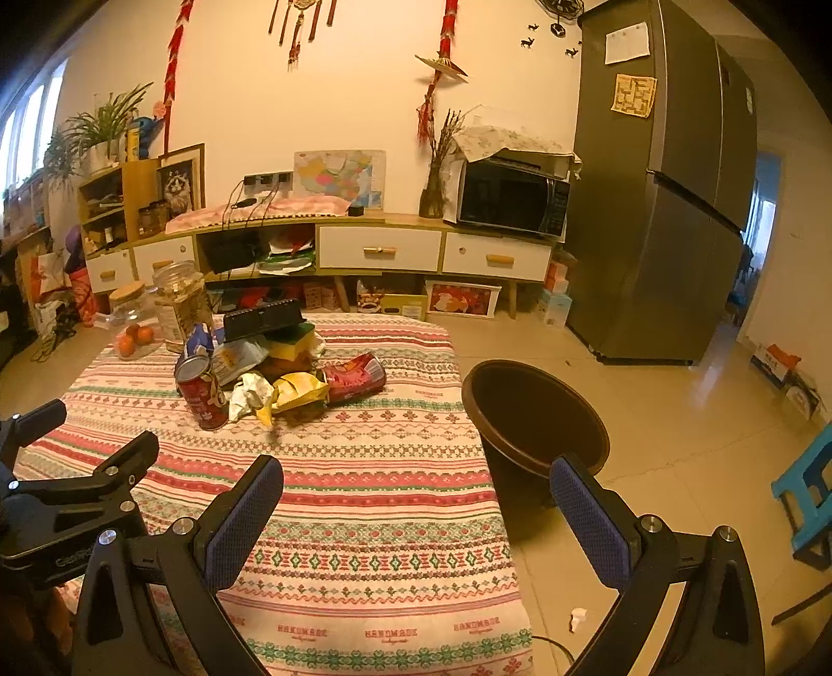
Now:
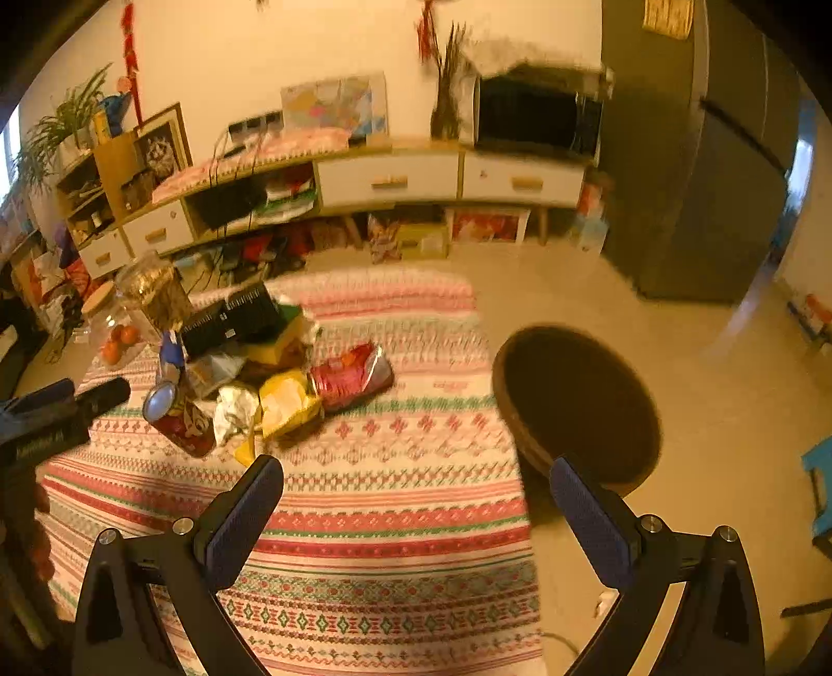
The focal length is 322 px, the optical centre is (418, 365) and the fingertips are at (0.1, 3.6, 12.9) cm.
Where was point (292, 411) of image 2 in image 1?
[306, 391]
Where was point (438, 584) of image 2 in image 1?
[421, 528]
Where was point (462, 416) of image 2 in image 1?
[438, 414]
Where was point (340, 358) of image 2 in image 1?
[343, 365]
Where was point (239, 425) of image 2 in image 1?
[254, 404]
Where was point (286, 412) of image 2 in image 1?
[301, 390]
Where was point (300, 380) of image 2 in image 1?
[312, 374]
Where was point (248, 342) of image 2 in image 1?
[273, 339]
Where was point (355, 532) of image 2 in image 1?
[350, 486]
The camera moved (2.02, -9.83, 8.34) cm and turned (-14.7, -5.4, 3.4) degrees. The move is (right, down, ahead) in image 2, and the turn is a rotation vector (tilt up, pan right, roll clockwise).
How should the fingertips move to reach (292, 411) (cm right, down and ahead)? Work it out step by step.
Same point in image 1: (306, 391)
Lens distortion: small
Corrected for the turn = (306, 391) rotated by (14.7, 5.4, -3.4) degrees = (338, 314)
Parallax in y = 314 − 411 = -97 px
Pixels from centre = 314 − 365 = -51 px
Depth = (focal length × move down − pixels from centre × move ahead) / parallax = (322 × (-9.83) − (-51) × 8.34) / (-97) = (-3165.26 − (-425.34)) / (-97) = -2739.92 / (-97) = 28.2 cm
Right of the camera ≈ -11.7 cm
Down from the camera ≈ 4.3 cm
Offset = (right, down, depth) − fingertips = (-11.7, 4.3, 28.2) − (0.1, 3.6, 12.9) = (-11.8, 0.7, 15.3) cm
If I closed now, would that point be between the fingertips? no
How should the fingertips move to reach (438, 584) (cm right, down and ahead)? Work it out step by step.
Same point in image 1: (421, 528)
Lens distortion: too large to triangulate
Depth ≈ 21.3 cm
Right of the camera ≈ 1.6 cm
Down from the camera ≈ 17.5 cm
Offset = (right, down, depth) − fingertips = (1.6, 17.5, 21.3) − (0.1, 3.6, 12.9) = (1.5, 13.9, 8.4) cm
If I closed now, would that point be between the fingertips? no
